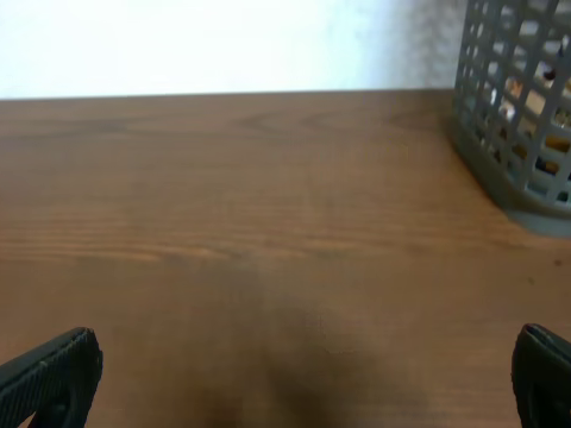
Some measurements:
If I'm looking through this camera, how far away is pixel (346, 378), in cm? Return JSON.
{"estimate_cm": 26.0}

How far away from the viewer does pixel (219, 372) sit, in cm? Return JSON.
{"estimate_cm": 26.4}

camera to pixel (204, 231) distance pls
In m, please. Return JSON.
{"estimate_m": 0.371}

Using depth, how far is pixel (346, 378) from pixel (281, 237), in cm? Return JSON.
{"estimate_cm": 14.4}

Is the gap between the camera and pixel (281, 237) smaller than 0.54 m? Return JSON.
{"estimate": true}

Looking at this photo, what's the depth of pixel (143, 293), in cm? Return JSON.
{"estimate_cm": 31.6}

